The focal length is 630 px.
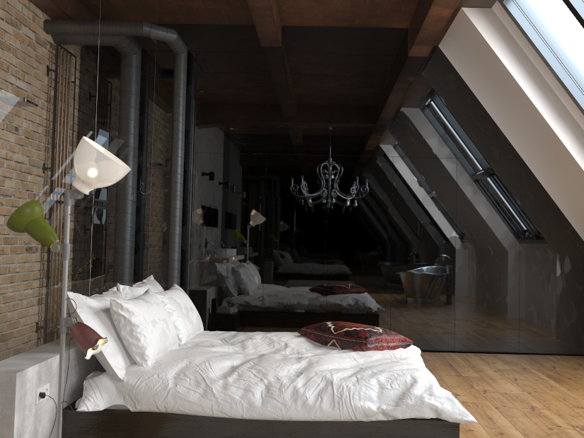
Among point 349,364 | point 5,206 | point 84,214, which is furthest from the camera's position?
point 84,214

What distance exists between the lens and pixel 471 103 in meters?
6.48

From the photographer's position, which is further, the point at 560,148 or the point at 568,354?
the point at 568,354

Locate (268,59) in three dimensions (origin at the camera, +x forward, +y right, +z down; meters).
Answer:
(6.60, -0.24, -1.68)

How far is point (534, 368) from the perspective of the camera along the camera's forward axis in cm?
563

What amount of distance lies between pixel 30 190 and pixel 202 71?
11.7 ft

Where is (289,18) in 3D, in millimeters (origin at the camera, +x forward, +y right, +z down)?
(6364, -20, -2042)

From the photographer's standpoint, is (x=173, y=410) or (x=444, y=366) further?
(x=444, y=366)

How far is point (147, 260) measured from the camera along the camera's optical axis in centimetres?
565

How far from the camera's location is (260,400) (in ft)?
10.8

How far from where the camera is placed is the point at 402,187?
255 inches

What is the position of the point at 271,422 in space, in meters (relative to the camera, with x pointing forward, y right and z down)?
(3.28, -0.11, 1.06)

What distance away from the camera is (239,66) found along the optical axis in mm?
6611

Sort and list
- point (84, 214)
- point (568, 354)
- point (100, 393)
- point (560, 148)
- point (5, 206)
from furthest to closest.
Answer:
point (568, 354) → point (560, 148) → point (84, 214) → point (100, 393) → point (5, 206)

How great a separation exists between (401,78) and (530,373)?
10.4 ft

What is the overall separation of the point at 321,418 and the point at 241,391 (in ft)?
1.45

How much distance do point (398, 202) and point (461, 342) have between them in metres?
1.58

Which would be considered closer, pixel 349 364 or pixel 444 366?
pixel 349 364

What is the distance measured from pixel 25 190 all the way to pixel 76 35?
3.82ft

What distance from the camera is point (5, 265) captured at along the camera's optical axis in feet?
10.3

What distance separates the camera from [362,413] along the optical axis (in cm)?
323

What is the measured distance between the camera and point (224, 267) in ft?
21.5

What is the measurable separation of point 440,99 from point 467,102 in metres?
0.28
